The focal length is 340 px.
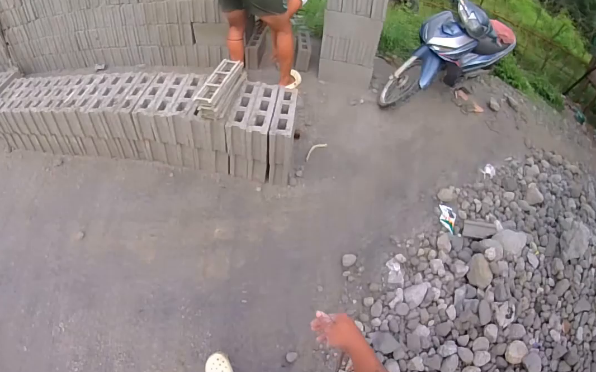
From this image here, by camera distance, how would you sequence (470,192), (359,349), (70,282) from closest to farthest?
(359,349) < (70,282) < (470,192)

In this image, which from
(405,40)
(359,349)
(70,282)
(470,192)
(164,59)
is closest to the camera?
(359,349)

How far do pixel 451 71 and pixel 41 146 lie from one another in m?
2.901

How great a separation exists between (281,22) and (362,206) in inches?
47.62

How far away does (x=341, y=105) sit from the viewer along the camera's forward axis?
2405 millimetres

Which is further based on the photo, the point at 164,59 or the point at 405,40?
the point at 405,40

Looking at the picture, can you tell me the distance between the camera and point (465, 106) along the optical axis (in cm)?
266.7

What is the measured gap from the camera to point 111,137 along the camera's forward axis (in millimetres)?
1720

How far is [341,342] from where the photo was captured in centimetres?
56.5

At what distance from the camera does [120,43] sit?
245.7 centimetres

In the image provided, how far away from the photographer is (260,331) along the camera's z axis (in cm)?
135.1

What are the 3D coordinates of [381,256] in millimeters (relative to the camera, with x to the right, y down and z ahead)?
(427, 336, 1666)

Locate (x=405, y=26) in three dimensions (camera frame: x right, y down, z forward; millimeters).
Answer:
(1204, -1735, 3278)

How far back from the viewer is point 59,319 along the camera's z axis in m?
1.240

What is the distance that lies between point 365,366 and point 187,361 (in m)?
1.010

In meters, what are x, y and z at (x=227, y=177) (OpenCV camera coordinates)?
(-0.378, -0.050, 1.830)

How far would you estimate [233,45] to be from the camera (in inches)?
83.95

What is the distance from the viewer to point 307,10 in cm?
345.1

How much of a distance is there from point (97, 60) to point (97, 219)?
1776 millimetres

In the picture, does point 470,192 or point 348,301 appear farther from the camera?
point 470,192

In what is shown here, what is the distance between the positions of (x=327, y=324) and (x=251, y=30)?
8.505 feet

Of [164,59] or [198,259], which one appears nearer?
[198,259]

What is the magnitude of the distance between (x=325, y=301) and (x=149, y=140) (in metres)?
1.242
